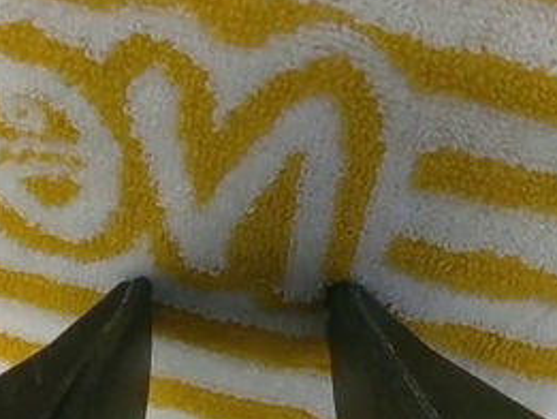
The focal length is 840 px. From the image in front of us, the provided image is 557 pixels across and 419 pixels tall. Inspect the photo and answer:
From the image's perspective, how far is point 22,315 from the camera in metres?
0.161

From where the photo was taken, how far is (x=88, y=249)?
14.9cm

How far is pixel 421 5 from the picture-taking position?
0.118 meters

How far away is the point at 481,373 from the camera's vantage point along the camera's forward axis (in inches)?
6.16

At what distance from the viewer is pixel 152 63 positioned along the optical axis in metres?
0.127

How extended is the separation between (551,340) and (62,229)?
8.9 centimetres

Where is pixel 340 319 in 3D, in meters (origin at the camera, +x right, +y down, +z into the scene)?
(0.010, 0.017, 0.134)

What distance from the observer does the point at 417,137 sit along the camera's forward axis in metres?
0.131

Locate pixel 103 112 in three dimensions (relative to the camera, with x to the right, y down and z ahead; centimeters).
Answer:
(-2.8, -1.5, 13.3)

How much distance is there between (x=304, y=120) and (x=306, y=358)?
0.167ft

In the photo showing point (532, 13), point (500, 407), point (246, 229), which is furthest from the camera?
point (246, 229)

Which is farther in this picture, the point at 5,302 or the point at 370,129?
the point at 5,302

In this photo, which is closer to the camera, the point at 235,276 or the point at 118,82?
the point at 118,82

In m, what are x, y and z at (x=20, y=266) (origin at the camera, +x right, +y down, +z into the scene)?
(-0.048, 0.010, 0.153)

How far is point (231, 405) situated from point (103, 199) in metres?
0.053

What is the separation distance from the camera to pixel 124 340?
0.383 feet

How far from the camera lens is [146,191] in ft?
0.463

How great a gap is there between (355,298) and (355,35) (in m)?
0.041

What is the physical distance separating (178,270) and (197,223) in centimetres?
1.2

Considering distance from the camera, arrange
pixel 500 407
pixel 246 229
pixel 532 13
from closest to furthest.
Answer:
pixel 500 407 → pixel 532 13 → pixel 246 229

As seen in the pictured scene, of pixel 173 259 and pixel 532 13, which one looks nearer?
pixel 532 13

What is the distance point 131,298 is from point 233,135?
0.099 ft

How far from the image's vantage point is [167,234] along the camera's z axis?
0.146 metres
